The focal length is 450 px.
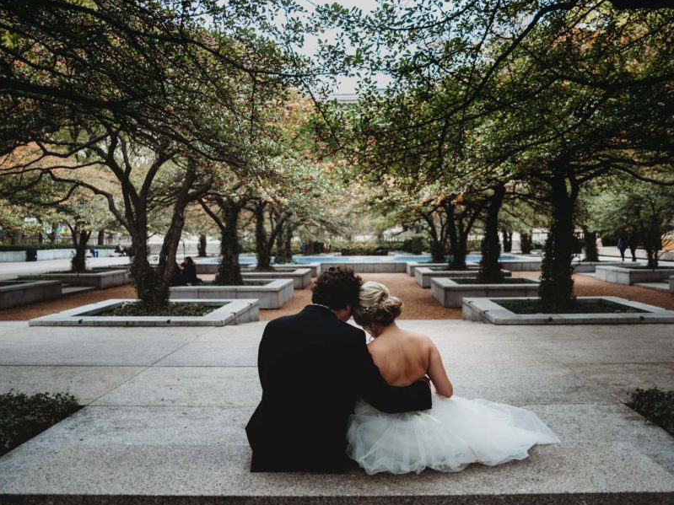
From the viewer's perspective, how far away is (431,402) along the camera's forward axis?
3.13 m

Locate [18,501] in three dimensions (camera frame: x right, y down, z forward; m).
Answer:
(-1.82, 1.42, 2.69)

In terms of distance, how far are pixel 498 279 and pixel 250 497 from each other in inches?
572

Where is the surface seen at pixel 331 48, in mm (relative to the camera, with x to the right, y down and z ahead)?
(-80, -2945, 6504)

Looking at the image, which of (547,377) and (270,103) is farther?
(270,103)

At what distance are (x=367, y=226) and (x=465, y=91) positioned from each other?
31.0m

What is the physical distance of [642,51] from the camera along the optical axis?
7.45 m

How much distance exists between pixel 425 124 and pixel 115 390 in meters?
5.19

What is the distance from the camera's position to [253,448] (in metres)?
2.94

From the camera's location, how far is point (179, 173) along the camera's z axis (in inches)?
702

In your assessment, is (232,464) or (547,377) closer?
(232,464)

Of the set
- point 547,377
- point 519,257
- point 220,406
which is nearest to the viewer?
point 220,406

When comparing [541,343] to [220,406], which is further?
[541,343]

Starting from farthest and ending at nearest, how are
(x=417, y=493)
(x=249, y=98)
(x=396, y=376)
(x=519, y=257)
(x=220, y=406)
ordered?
(x=519, y=257), (x=249, y=98), (x=220, y=406), (x=396, y=376), (x=417, y=493)

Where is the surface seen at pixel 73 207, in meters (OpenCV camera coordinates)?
(-11.11, -1.90, 19.52)

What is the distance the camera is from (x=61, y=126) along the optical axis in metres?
9.93

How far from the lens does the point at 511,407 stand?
3.56 m

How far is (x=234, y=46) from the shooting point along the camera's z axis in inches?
274

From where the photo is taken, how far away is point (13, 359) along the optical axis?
23.4 feet

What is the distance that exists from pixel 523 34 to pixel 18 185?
16.5 m

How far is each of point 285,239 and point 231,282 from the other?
14.9 m

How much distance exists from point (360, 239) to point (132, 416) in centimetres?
6401

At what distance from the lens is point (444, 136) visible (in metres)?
6.35
